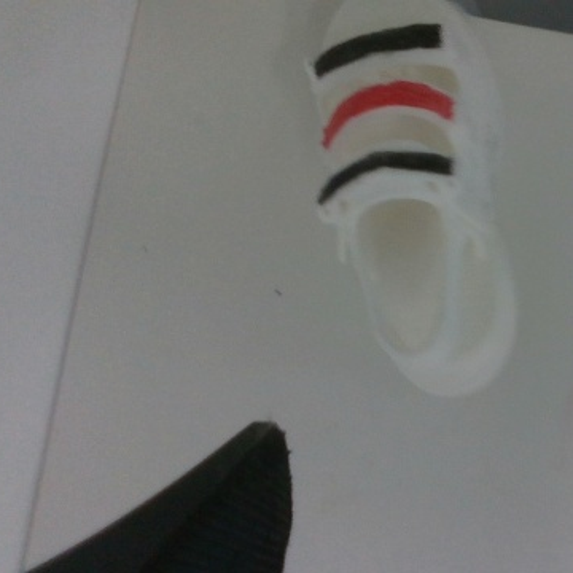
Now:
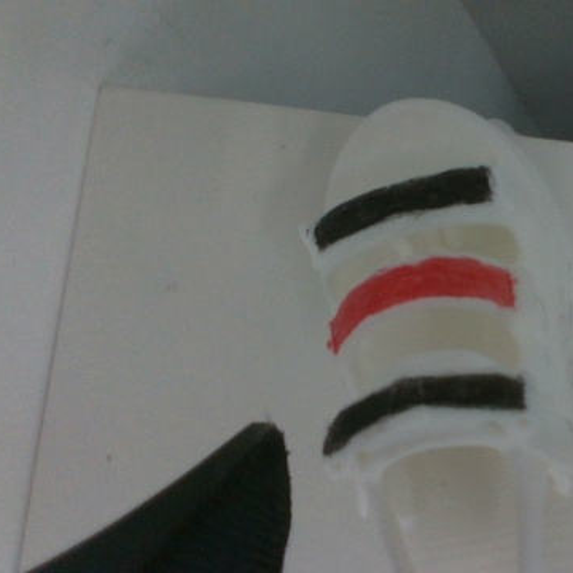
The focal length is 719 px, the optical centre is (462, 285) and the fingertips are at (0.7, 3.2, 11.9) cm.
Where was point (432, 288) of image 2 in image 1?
[396, 100]
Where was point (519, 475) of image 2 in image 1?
[448, 224]
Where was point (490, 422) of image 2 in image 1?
[429, 181]
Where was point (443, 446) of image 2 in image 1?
[398, 198]
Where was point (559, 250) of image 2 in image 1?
[489, 98]
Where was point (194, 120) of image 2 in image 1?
out of view
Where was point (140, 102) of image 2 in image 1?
out of view
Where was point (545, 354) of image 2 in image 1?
[472, 157]
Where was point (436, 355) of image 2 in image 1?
[396, 141]
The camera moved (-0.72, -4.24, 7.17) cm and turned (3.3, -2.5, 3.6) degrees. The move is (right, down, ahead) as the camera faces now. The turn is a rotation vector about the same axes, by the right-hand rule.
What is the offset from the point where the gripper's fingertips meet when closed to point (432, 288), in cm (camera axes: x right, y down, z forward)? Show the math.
Match in image 1: (396, 100)
Lens distortion: small
Without the rotation = (396, 100) rotated by (-3.3, 2.5, -3.6) degrees = (418, 148)
Parallax in y = 148 - 288 = -140 px
Pixels from centre = 148 - 285 = -137 px
Depth = (focal length * move down - pixels from centre * move ahead) / parallax = (719 * (-4.24) - (-137) * 7.17) / (-140) = (-3048.56 - (-982.29)) / (-140) = -2066.27 / (-140) = 14.8 cm
Right of the camera = (x - centre x) * depth / focal length = (432 - 462) * 14.8 / 719 = -0.6 cm
Down from the camera = (y - centre y) * depth / focal length = (288 - 285) * 14.8 / 719 = 0.1 cm
Offset = (right, down, depth) - fingertips = (-0.6, 0.1, 14.8) - (0.7, 3.2, 11.9) = (-1.3, -3.1, 2.9) cm
If I closed now, would that point be between the fingertips? no
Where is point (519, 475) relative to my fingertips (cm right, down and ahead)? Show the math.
Match in image 1: (448, 224)
Lens distortion: small
Without the rotation = (448, 224) rotated by (-3.3, 2.5, -3.6) degrees = (477, 266)
Parallax in y = 266 - 475 = -209 px
Pixels from centre = 266 - 285 = -19 px
Depth = (focal length * move down - pixels from centre * move ahead) / parallax = (719 * (-4.24) - (-19) * 7.17) / (-209) = (-3048.56 - (-136.23)) / (-209) = -2912.33 / (-209) = 13.9 cm
Right of the camera = (x - centre x) * depth / focal length = (519 - 462) * 13.9 / 719 = 1.1 cm
Down from the camera = (y - centre y) * depth / focal length = (475 - 285) * 13.9 / 719 = 3.7 cm
Offset = (right, down, depth) - fingertips = (1.1, 3.7, 13.9) - (0.7, 3.2, 11.9) = (0.4, 0.5, 2.0) cm
If I closed now, would that point be between the fingertips? no
